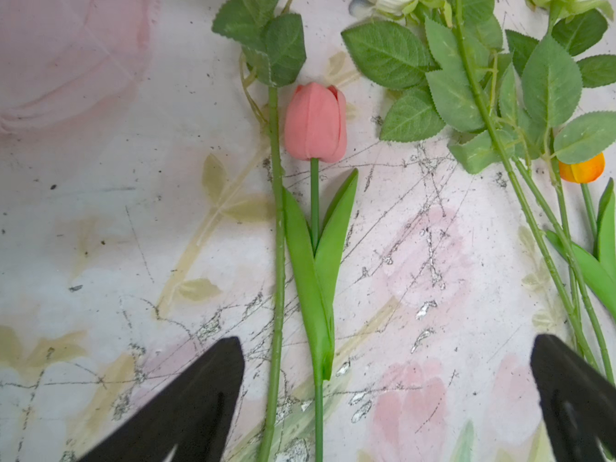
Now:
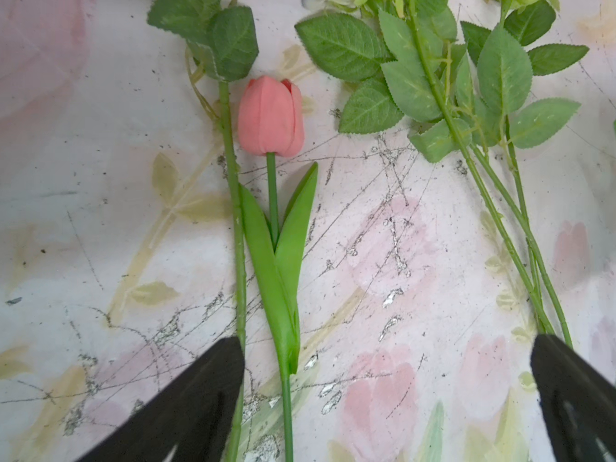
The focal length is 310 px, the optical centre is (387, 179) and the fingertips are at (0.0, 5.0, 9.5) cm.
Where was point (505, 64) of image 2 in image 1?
[552, 75]
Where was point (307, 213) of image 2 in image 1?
[346, 219]
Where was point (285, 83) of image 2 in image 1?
[332, 89]
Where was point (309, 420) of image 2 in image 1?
[339, 427]
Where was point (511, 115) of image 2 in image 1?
[556, 127]
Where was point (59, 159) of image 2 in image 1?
[120, 156]
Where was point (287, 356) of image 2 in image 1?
[321, 361]
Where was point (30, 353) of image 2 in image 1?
[87, 339]
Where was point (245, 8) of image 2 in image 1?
[296, 15]
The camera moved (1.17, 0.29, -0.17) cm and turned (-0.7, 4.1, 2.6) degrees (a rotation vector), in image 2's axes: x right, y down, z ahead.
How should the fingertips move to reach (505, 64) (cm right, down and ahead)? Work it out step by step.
In image 1: (552, 75)
Lens distortion: small, but non-square pixels can throw off triangulation
Depth ~ 23.7 cm
Right of the camera ~ 9.1 cm
Down from the camera ~ -8.3 cm
From the fingertips = (right, down, depth) - fingertips = (9.1, -8.3, 23.7) - (0.0, 5.0, 9.5) = (9.1, -13.3, 14.2) cm
Would the fingertips close on that exact spot? no
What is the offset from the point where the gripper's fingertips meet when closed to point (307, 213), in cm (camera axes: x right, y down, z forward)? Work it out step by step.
In image 1: (346, 219)
Lens distortion: small
With the camera's turn undone = (346, 219) rotated by (0.7, -4.1, -2.6) degrees = (325, 218)
Disparity in x = 325 - 307 = 18 px
Pixels from centre = 325 - 387 = -62 px
Depth = (focal length * move right - pixels from centre * move ahead) / disparity = (310 * 1.17 - (-62) * (-0.17)) / 18 = (362.7 - 10.54) / 18 = 352.16 / 18 = 19.6 cm
Right of the camera ~ -5.1 cm
Down from the camera ~ 2.0 cm
From the fingertips = (right, down, depth) - fingertips = (-5.1, 2.0, 19.6) - (0.0, 5.0, 9.5) = (-5.1, -3.0, 10.1) cm
Would the fingertips close on that exact spot? no
